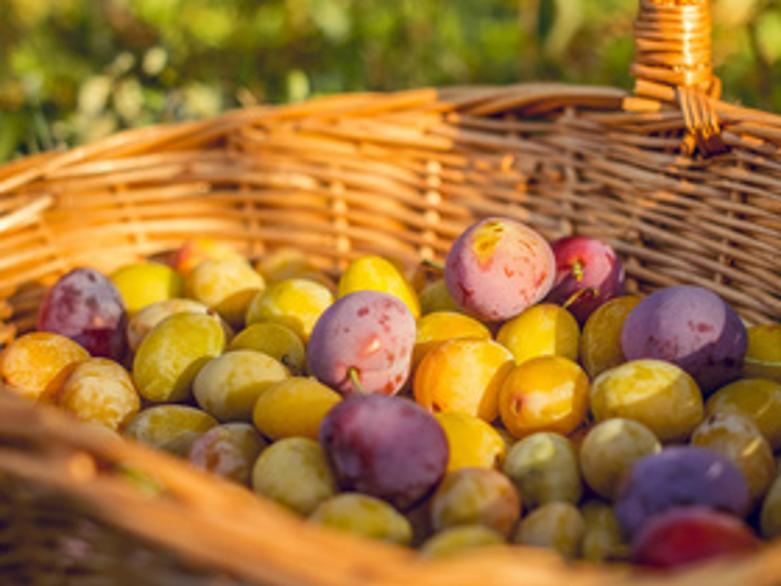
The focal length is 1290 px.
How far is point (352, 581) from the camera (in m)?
0.33
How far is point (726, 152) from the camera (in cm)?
56.6
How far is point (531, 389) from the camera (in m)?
0.50
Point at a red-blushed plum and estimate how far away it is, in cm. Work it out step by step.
Position in the image: (679, 486)
Endpoints: (615, 500), (740, 475)
Size in pixels = sqrt((740 - 615)^2 + (500 - 475)^2) = 127 px
Real size ≈ 4.2 cm
Distance = focal length * real size / size in pixels = 1290 * 4.2 / 127 = 42.7 cm
